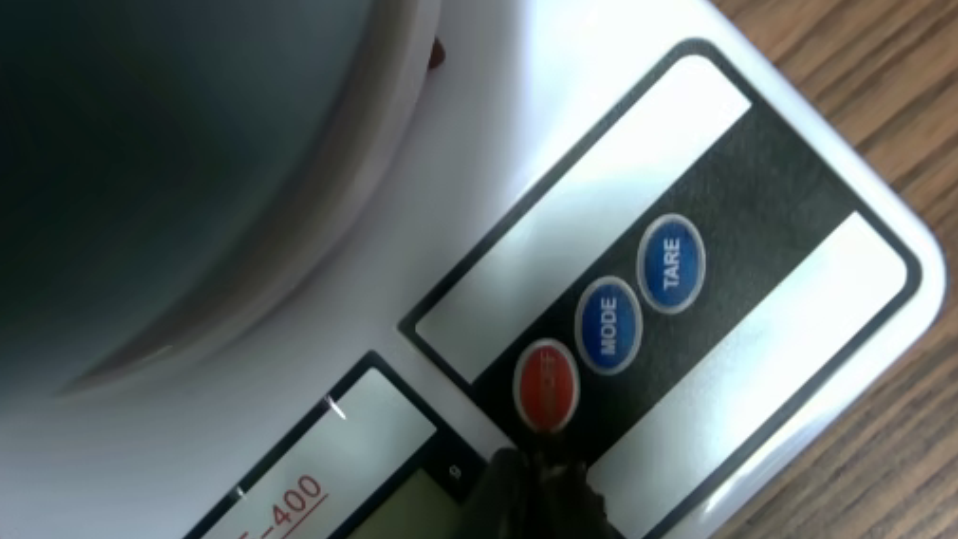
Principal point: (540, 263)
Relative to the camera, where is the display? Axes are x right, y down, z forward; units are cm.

[-2.9, 4.2, 10.4]

